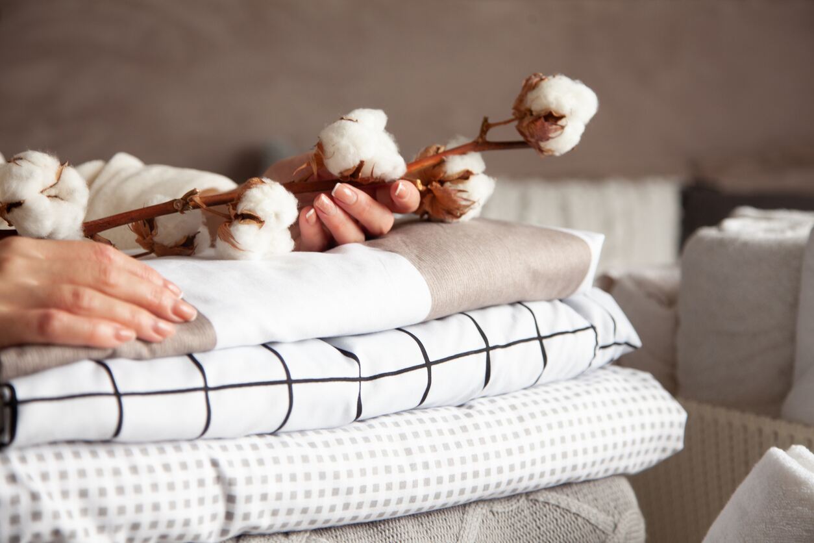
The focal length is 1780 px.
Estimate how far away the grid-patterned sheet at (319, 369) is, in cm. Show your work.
Endpoints: (0, 425), (634, 333)
Physical span ≈ 36.8 cm
Span in the image = √((634 - 0)² + (425 - 333)²) = 641 px
Distance from the camera = focal length · physical span / span in the image = 1780 · 36.8 / 641 = 102.2 cm
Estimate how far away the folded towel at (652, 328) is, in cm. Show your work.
Endpoints: (674, 266), (671, 394)
Physical span ≈ 10.2 cm
Span in the image = √((674 - 671)² + (394 - 266)²) = 128 px
Distance from the camera = focal length · physical span / span in the image = 1780 · 10.2 / 128 = 141.8 cm
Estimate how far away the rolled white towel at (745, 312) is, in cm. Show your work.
Endpoints: (753, 208), (726, 407)
Physical span ≈ 14.8 cm
Span in the image = √((753 - 726)² + (407 - 208)²) = 201 px
Distance from the camera = focal length · physical span / span in the image = 1780 · 14.8 / 201 = 131.1 cm
